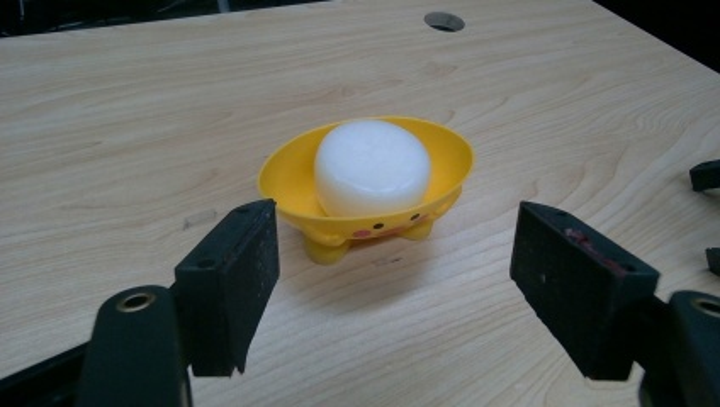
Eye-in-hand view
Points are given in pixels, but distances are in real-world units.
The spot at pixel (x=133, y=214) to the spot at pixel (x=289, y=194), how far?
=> 11.1 cm
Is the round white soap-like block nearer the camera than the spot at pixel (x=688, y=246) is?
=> Yep
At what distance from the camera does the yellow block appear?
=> There isn't a yellow block in this view.
